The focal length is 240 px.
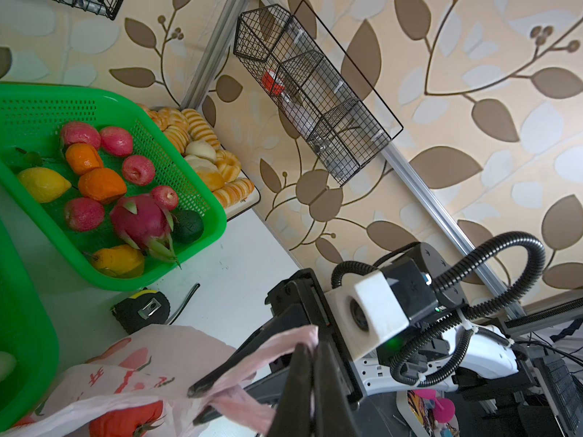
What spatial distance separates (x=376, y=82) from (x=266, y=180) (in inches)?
16.20

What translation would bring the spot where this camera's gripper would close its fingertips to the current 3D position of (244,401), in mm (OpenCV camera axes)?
(-33, 42, 42)

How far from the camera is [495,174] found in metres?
0.49

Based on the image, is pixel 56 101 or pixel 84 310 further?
pixel 56 101

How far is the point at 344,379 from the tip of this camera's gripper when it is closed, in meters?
0.10

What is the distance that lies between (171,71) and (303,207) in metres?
0.49

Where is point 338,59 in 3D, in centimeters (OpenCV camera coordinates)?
(11.2, -34.7, 55.9)

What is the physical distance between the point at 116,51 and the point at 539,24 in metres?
0.82

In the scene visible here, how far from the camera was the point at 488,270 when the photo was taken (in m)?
0.54

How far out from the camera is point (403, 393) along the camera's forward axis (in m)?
0.69

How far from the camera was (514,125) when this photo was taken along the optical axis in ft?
1.47

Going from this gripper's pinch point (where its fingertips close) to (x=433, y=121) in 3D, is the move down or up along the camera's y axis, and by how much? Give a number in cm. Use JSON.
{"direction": "up", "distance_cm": 25.2}

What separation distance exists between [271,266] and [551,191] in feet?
2.16

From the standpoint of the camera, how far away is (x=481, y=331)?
0.34 m

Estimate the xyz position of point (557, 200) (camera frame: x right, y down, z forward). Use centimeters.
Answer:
(54.6, -3.4, 44.9)

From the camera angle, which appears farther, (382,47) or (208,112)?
(208,112)

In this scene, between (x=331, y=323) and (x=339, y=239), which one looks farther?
(x=339, y=239)

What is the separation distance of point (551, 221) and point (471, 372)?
13.97 inches

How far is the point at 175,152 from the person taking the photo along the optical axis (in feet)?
1.87

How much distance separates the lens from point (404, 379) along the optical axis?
10.29 inches

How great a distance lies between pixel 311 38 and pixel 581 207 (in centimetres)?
65.7

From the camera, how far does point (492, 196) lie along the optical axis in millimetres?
503

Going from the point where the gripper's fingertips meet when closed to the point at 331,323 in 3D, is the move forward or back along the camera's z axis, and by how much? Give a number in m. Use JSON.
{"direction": "forward", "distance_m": 0.092}

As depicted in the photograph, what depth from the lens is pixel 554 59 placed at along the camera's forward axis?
0.39 meters

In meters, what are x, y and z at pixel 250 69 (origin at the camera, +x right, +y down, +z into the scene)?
(-0.085, -0.303, 0.539)

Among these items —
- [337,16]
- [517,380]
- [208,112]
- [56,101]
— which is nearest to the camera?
[517,380]

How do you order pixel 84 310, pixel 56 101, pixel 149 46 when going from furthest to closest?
pixel 149 46
pixel 56 101
pixel 84 310
